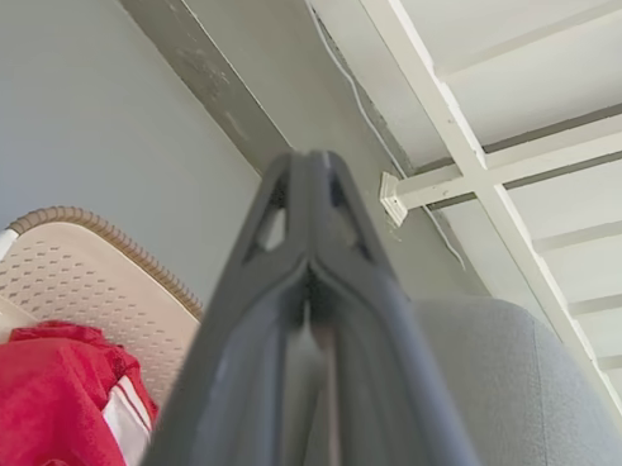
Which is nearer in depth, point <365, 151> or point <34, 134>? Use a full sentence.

Of point <365, 151> and point <34, 134>, the shallower in depth is point <34, 134>.

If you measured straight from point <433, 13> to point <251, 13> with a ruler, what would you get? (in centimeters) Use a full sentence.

As the crow flies, point <433, 13> to point <251, 13> is 35.9 cm.

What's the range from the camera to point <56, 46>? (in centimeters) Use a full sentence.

Point <56, 46> lies at roughly 62.6 cm from the camera.

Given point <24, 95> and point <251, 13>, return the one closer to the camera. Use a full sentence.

Of point <24, 95> and point <251, 13>, the shallower in depth is point <24, 95>.

